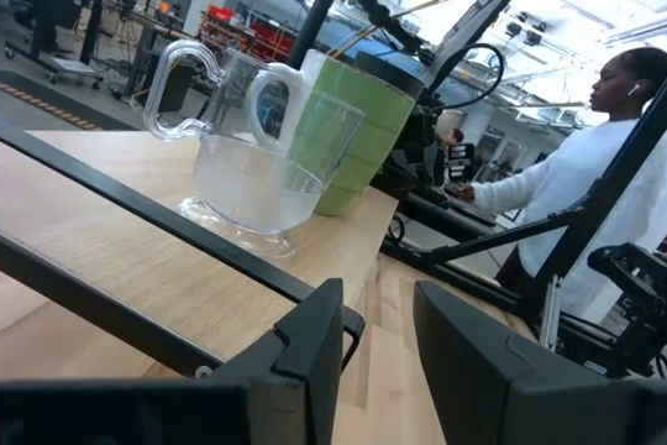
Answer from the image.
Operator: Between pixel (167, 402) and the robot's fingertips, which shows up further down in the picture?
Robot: pixel (167, 402)
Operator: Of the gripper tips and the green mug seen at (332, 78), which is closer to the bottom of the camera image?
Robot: the gripper tips
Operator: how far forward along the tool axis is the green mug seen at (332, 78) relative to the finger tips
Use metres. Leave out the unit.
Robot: 0.185
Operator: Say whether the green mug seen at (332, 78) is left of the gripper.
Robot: yep
